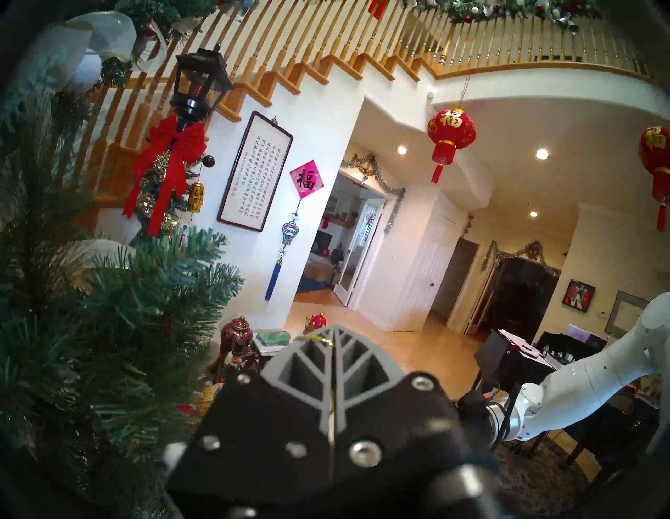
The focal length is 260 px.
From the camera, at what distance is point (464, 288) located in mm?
5240

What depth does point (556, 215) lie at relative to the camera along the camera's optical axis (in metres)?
3.465

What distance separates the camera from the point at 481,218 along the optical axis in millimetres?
5117

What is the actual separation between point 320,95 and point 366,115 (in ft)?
2.399

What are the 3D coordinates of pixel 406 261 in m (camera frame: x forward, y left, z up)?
(3.889, -1.117, -0.029)

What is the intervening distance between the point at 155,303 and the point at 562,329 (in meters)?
3.988

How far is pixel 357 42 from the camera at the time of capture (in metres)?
1.770

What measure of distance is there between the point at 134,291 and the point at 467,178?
3475 millimetres

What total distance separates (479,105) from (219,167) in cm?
215.0

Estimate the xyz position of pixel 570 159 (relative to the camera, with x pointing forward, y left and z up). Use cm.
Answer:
(201.7, -226.2, 96.7)

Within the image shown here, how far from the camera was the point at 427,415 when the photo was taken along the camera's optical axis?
0.063 metres

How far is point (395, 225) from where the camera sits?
411.1 centimetres

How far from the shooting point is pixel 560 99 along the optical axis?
139.8cm

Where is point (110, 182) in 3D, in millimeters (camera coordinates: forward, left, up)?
(813, 839, 292)

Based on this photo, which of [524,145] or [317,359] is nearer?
[317,359]

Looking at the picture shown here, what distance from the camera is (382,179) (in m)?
3.896

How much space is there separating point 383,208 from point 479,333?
3.616 metres

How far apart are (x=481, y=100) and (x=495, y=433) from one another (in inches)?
95.32

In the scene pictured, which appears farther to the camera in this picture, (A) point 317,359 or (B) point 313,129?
(B) point 313,129

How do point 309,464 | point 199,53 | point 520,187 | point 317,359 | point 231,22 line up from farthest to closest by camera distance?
point 520,187, point 231,22, point 199,53, point 317,359, point 309,464

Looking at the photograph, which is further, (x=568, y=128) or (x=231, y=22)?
(x=568, y=128)

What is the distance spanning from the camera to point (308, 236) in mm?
2021

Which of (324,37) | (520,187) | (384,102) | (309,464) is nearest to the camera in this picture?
(309,464)
